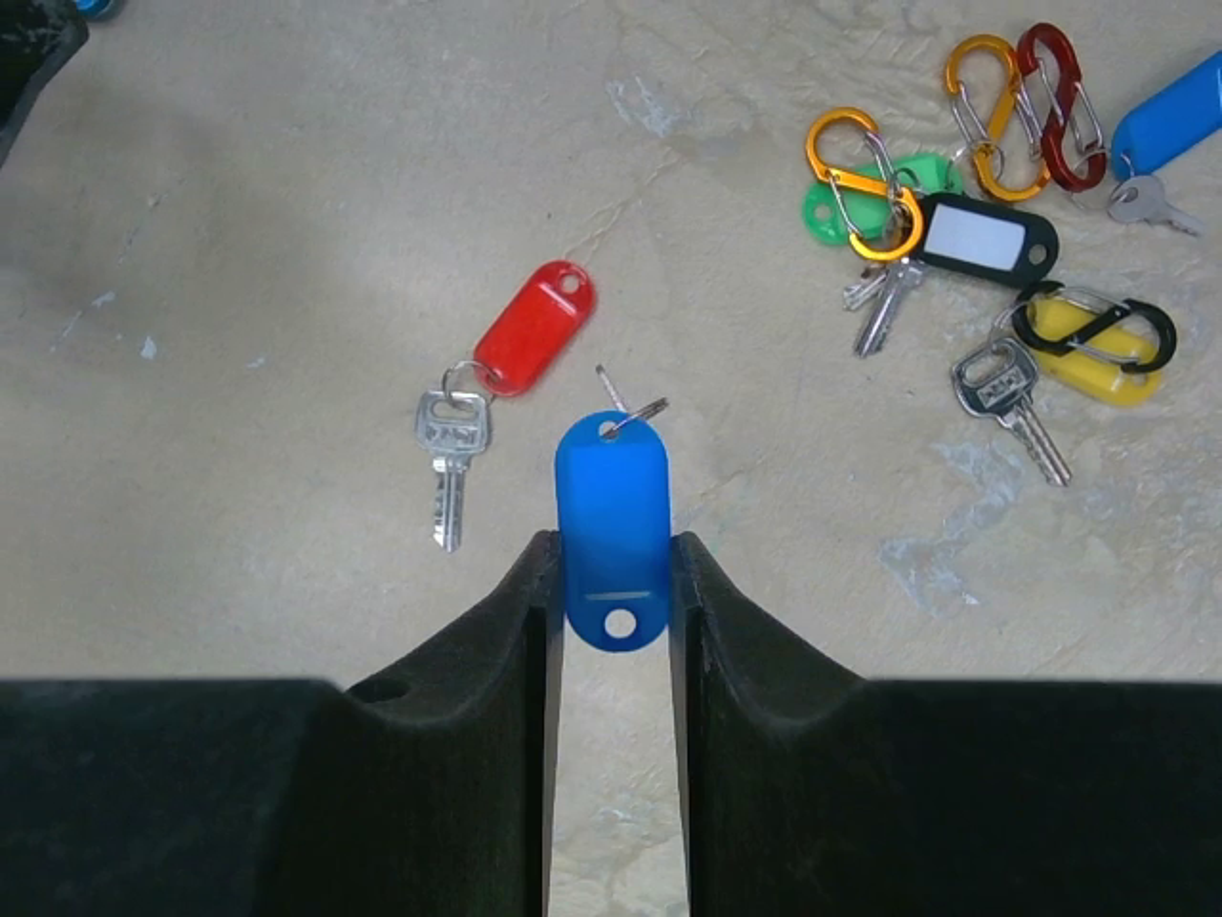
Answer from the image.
<question>Which has the larger distance to the camera, the blue tag seen at [613, 482] or the red-tagged key seen at [554, 304]?</question>
<answer>The red-tagged key</answer>
<question>Any idea how wide the red-tagged key seen at [554, 304] is? Give it in cm.</question>
<answer>2.2 cm</answer>
<question>Tell me how long the blue tag seen at [613, 482] is, end to end. Give it in cm.</question>
<answer>4.7 cm</answer>
<question>open gripper how much for the blue tag seen at [613, 482]? Give it in cm.</question>
<answer>2.1 cm</answer>
<question>What's the depth of the blue-tagged key seen at [1180, 115] in this frame? Give it in cm.</question>
<answer>22.1 cm</answer>
